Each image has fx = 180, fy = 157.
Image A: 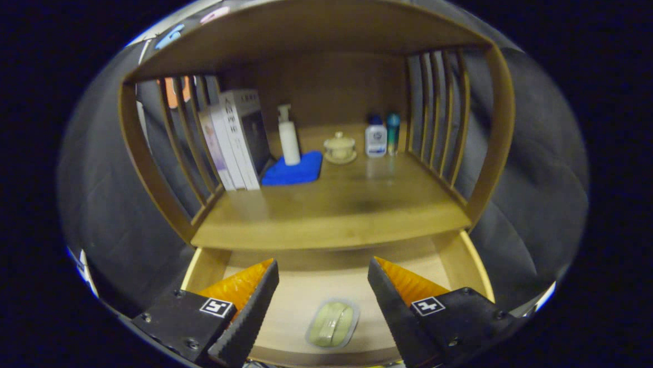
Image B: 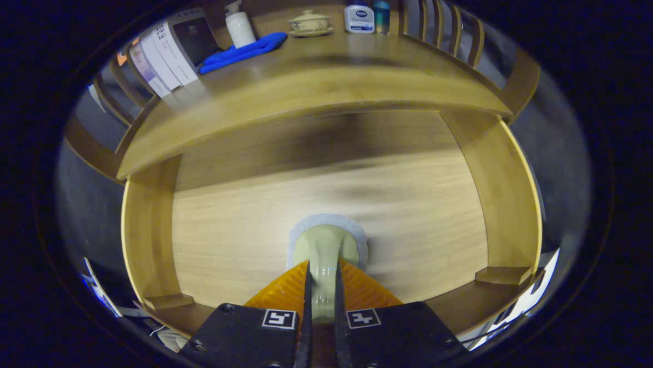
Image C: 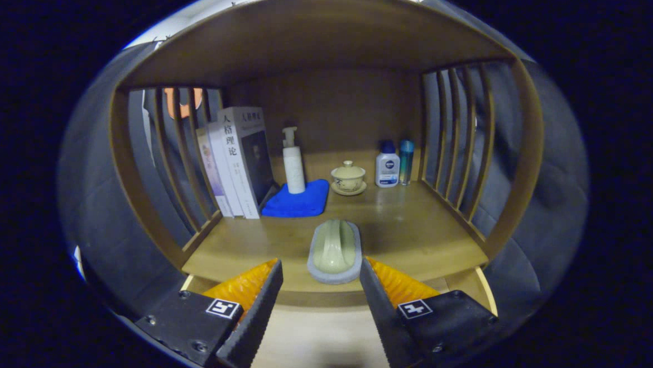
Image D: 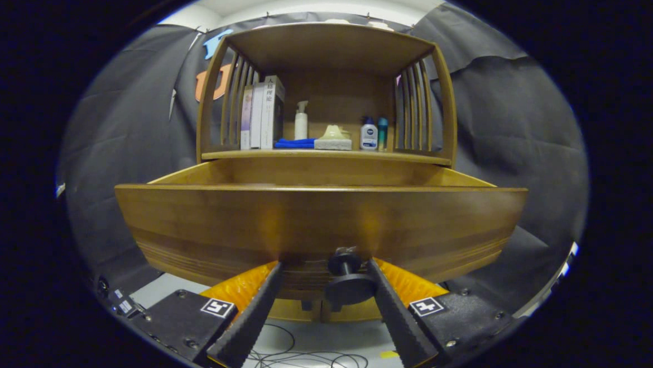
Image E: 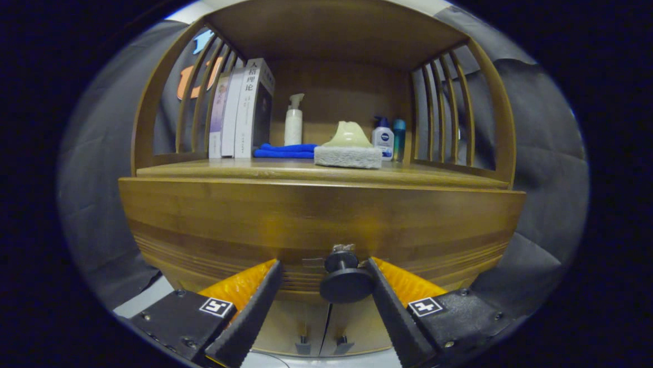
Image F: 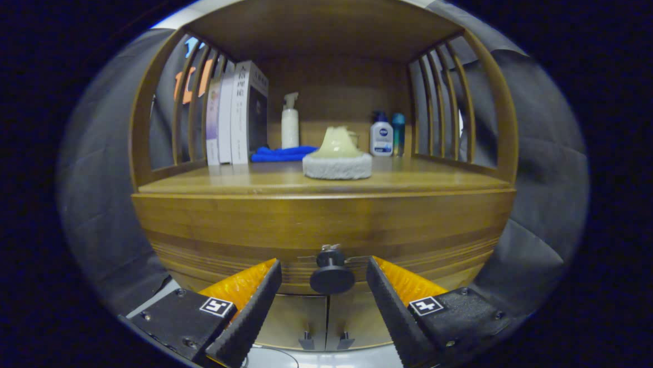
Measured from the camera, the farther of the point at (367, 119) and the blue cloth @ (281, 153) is the point at (367, 119).
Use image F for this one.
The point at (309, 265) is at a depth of 14.5 centimetres.
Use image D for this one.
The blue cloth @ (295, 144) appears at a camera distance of 50.8 centimetres.
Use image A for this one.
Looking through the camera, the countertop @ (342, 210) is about 30.3 centimetres away.
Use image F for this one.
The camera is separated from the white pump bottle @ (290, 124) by 43.3 centimetres.
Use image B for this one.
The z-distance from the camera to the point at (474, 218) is 16.7 centimetres.
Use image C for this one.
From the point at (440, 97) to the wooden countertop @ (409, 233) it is 33.3 centimetres.
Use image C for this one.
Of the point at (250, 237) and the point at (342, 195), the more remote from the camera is the point at (342, 195).
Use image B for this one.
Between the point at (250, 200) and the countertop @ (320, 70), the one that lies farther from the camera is the point at (250, 200).
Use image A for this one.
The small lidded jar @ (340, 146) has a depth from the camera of 43.3 centimetres.
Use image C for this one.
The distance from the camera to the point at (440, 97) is 28.8 centimetres.
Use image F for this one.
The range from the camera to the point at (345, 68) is 43.4 centimetres.
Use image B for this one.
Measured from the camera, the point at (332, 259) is 12.5 centimetres away.
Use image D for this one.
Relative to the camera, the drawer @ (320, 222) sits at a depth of 12.6 centimetres.
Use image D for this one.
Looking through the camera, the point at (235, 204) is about 11.9 centimetres away.
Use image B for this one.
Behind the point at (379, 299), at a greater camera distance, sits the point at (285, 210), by 12.7 centimetres.
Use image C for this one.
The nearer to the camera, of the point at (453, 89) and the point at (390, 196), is the point at (453, 89).
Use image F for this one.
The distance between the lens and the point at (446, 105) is 30.9 centimetres.
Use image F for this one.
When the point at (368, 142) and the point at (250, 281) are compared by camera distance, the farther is the point at (368, 142).
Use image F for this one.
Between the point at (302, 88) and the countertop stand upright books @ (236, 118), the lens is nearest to the countertop stand upright books @ (236, 118).
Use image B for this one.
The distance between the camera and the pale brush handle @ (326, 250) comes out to 13.2 centimetres.
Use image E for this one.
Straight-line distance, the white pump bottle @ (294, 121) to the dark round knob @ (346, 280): 42.6 centimetres.
